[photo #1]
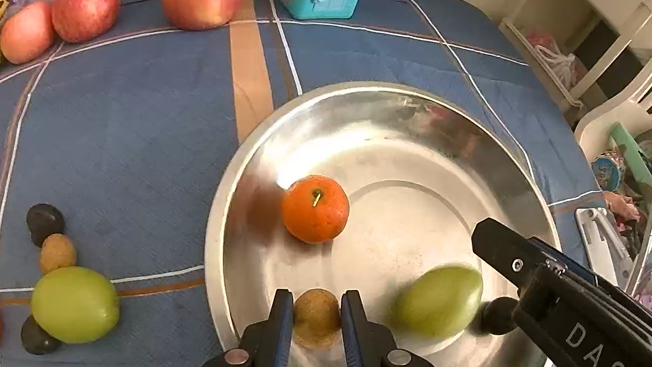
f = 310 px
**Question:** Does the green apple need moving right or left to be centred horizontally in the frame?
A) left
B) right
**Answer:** B

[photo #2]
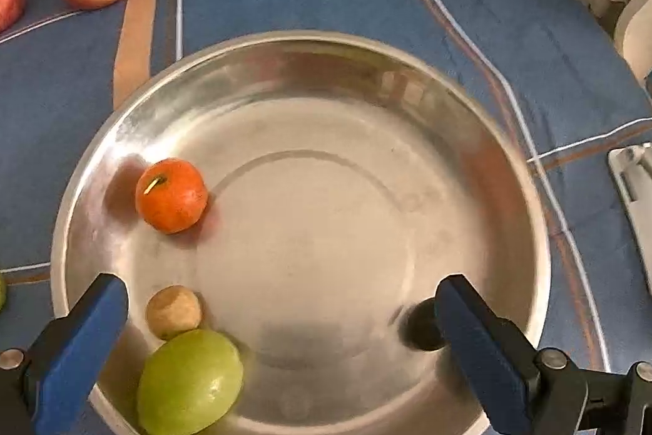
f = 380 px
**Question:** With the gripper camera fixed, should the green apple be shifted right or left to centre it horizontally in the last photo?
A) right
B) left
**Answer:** A

